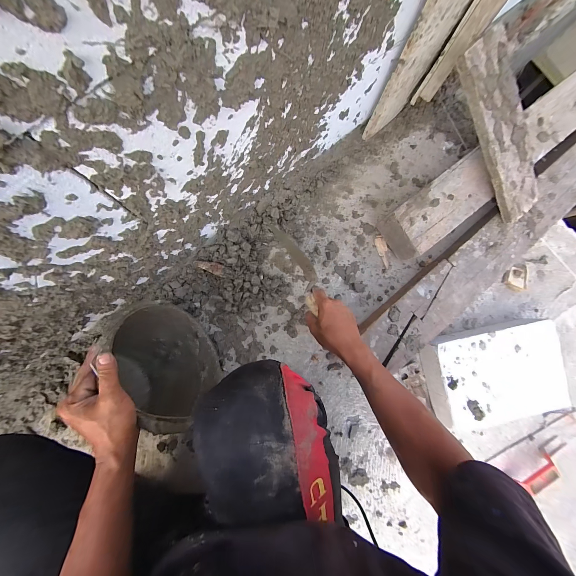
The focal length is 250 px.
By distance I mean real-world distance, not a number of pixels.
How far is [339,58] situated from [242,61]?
196mm

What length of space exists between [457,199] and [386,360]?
43.2 cm

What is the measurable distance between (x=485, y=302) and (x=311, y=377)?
52.7 cm

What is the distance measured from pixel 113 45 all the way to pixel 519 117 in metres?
0.752

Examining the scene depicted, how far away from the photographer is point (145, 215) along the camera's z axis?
1.203 ft

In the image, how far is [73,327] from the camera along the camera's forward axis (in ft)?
1.604

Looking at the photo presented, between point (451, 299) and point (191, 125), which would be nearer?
point (191, 125)

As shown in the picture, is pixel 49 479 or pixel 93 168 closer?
pixel 93 168

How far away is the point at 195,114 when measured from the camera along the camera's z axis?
0.286 metres

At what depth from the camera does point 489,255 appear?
625mm

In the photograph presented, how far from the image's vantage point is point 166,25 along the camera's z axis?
0.649ft

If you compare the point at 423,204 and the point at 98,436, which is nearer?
the point at 98,436

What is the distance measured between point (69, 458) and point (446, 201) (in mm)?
855

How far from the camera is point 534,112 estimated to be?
2.197ft

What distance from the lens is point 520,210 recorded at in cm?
61.4

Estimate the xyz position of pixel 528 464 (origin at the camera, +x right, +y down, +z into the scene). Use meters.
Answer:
(0.629, 0.460, 0.660)

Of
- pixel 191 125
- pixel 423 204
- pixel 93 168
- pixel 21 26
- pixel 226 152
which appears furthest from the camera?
pixel 423 204

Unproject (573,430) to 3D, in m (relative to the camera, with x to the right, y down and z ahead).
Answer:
(0.774, 0.387, 0.684)

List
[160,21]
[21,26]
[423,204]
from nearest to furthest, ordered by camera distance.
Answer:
[21,26]
[160,21]
[423,204]

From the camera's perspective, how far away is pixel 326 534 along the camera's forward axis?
0.221 m

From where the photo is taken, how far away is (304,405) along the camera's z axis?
256 mm

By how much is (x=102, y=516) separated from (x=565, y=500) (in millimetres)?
1083

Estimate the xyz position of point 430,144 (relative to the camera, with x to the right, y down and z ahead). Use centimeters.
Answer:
(41.5, -41.9, 73.4)
